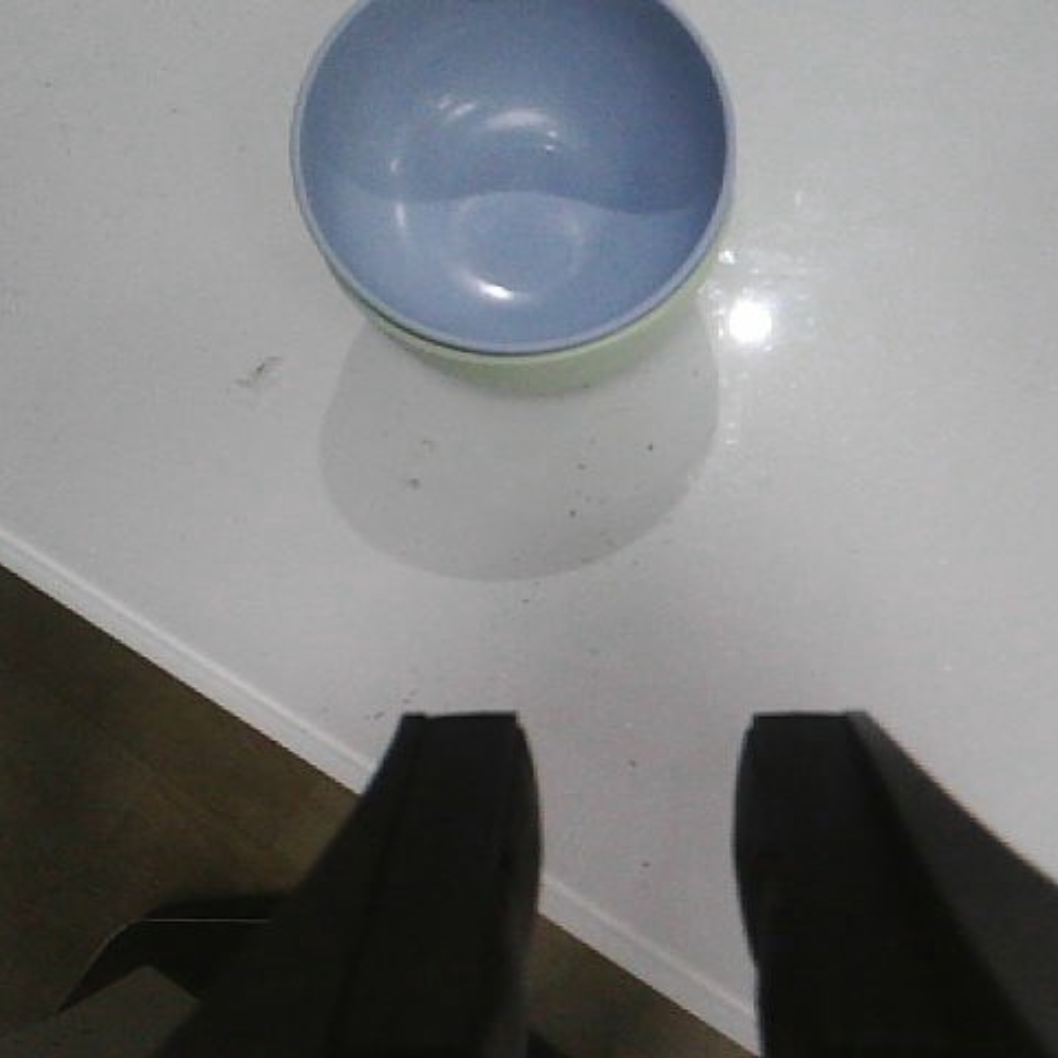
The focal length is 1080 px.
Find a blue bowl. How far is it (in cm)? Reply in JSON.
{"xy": [512, 164], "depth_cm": 39.2}
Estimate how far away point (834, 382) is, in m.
0.379
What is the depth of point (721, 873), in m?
0.316
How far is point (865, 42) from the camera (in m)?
0.441
